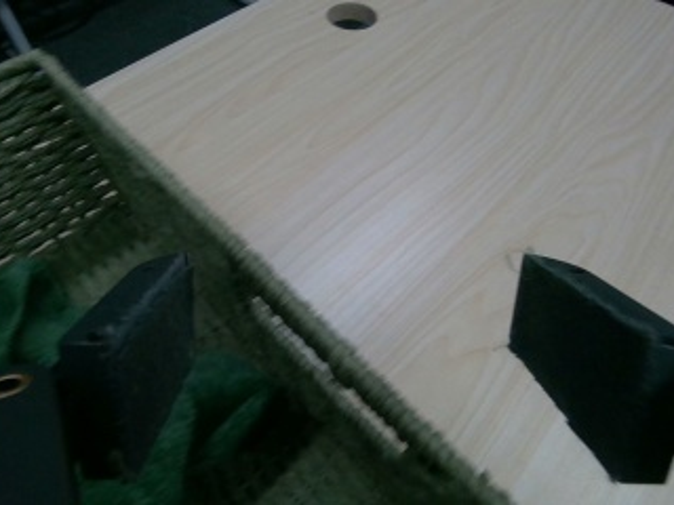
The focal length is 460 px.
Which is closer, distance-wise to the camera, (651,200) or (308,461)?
(308,461)

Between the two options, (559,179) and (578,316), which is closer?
(578,316)

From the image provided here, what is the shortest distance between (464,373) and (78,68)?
164.6cm

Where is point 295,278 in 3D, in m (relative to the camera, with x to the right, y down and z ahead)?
(-0.026, 0.016, 0.283)

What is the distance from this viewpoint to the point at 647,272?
0.989ft

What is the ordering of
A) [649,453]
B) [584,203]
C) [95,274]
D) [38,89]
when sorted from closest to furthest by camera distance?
[649,453] → [38,89] → [95,274] → [584,203]

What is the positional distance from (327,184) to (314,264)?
0.220 ft

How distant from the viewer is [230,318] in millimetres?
235

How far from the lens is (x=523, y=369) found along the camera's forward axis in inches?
10.26

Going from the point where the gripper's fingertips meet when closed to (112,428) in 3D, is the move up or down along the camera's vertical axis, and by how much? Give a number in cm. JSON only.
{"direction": "down", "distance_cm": 1.8}

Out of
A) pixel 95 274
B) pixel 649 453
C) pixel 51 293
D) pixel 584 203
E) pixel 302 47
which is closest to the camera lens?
pixel 649 453

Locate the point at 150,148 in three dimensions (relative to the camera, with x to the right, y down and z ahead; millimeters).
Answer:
(-141, -79, 337)

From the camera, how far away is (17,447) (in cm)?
5.0

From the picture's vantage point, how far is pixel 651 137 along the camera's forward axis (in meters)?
0.373

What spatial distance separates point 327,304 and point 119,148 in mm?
143

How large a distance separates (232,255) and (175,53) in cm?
32.5

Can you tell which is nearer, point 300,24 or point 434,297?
point 434,297

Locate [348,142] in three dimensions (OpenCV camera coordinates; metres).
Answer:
(0.008, -0.085, 0.351)

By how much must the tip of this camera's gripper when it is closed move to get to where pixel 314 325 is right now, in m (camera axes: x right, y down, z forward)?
(-0.011, 0.015, 0.028)

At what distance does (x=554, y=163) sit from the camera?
1.151 ft

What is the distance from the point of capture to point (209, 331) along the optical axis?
0.829 ft

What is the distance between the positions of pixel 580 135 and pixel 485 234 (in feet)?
0.447

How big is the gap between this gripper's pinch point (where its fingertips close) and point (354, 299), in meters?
0.165

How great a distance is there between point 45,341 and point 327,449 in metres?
0.156

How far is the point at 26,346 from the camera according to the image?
22.4cm

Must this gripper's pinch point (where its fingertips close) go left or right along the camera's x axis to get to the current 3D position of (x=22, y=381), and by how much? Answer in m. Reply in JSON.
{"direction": "left", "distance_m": 0.048}

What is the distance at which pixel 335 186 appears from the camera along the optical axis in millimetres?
326
